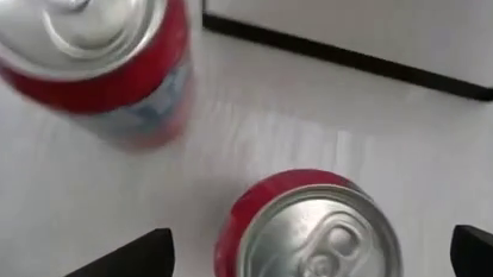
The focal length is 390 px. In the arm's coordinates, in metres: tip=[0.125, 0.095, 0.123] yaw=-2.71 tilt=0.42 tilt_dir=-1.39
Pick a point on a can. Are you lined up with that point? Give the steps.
Can: at (309, 272)
Spot straight below the gripper: (307, 247)
Offset right in the picture ≈ 0.000 m
Offset up in the picture ≈ -0.008 m
Picture right, in the arm's axes = (cos(yaw), sin(yaw)) = (cos(-2.71), sin(-2.71)) = (-0.908, -0.418)
Picture up, in the arm's axes = (-sin(yaw), cos(yaw)) = (0.418, -0.908)
Move = offset right × picture right + offset up × picture up = 0.000 × (-0.908, -0.418) + (-0.008) × (0.418, -0.908) = (-0.003, 0.007) m
Target = tip + move = (0.125, 0.095) + (-0.003, 0.007) = (0.122, 0.102) m
Length of the move = √((-0.003)² + 0.007²) = 0.008 m
Lined up (within 0.02 m)? 0.008 < 0.02, so yes
